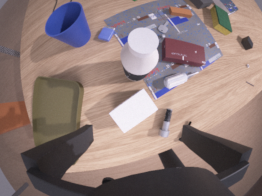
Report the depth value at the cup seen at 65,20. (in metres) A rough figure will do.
0.18 m
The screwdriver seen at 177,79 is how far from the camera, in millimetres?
217 mm
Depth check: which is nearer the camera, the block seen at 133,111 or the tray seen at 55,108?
the block
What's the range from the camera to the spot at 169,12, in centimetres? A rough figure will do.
23 cm
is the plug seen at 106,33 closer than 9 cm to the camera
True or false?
false
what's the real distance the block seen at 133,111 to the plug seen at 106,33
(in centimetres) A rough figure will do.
19 cm
